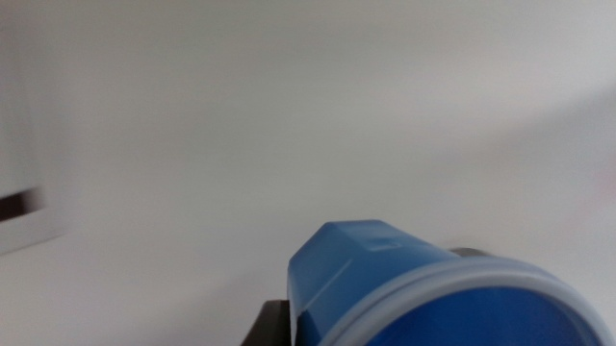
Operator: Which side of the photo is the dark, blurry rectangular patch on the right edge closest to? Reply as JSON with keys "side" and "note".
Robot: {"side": "left", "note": "The dark, blurry patch is at the left edge, not the right."}
Operator: which is nearer, the point at (51, 163) or the point at (411, 190)
Robot: the point at (51, 163)
Operator: Figure out the depth difference between the point at (109, 56) and the closer cup located at (404, 287)
Robot: 8.0 cm
Operator: I'm wondering how far the cup located at (404, 287) is from the point at (359, 71).
Robot: 16.5 cm
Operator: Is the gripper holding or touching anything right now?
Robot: It seems to be holding or touching a cup at the bottom of the view, though the contact itself isn't clearly visible.
Operator: Give me the depth of the point at (230, 186).
Robot: 27.1 cm
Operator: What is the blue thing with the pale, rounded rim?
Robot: A cup
